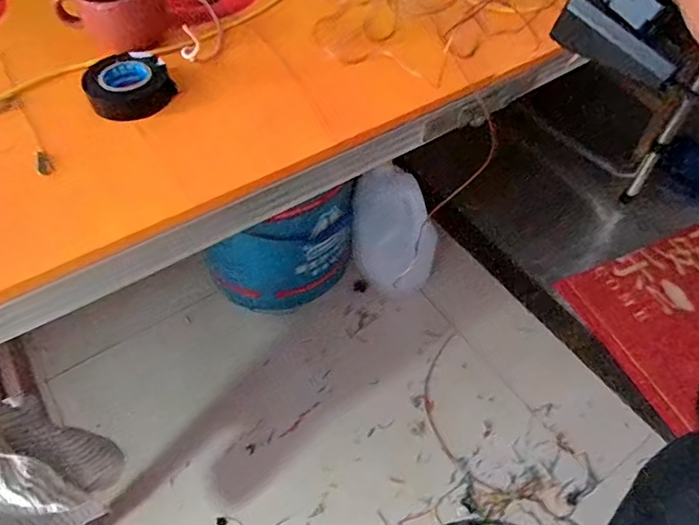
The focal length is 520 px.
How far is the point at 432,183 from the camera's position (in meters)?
1.047

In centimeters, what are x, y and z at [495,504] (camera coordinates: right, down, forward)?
(20.4, 33.7, 72.6)

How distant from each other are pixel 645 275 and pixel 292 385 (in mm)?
639

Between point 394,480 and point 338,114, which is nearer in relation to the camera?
point 338,114

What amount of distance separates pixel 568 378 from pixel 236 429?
0.518 meters

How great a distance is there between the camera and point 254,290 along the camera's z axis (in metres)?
0.850

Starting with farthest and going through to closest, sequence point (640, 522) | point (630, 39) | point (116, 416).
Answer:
point (116, 416) > point (640, 522) > point (630, 39)

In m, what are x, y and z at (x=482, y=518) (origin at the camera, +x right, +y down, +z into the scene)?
(0.183, 0.351, 0.715)

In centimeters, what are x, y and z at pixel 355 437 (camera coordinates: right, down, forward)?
(0.9, 26.0, 77.3)

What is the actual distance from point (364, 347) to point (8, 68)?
606mm

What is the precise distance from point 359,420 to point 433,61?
0.546 metres

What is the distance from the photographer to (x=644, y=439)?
75.5cm

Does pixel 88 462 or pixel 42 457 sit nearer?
pixel 42 457

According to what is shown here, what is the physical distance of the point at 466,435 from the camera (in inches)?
30.71

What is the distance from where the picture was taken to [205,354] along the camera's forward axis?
861 mm

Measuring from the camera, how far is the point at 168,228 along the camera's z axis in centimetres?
34.0

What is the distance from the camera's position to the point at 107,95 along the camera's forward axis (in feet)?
1.236

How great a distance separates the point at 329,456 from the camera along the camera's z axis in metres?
0.756

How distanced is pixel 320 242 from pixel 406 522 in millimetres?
410

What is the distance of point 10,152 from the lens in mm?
354

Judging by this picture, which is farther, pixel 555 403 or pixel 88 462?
pixel 555 403

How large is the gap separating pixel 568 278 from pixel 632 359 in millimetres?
167

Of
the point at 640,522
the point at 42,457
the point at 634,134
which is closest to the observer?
the point at 640,522
